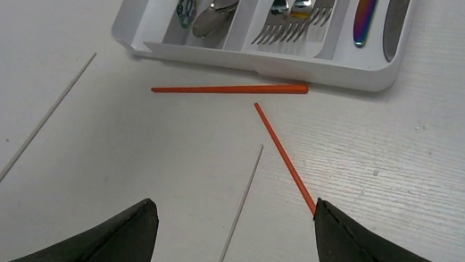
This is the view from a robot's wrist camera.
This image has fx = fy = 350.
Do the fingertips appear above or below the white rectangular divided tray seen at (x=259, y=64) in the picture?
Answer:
Below.
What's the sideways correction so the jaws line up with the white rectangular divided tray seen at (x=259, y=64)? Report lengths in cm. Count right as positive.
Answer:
1.4
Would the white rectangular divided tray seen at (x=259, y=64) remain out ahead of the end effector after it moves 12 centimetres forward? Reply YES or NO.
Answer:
YES.
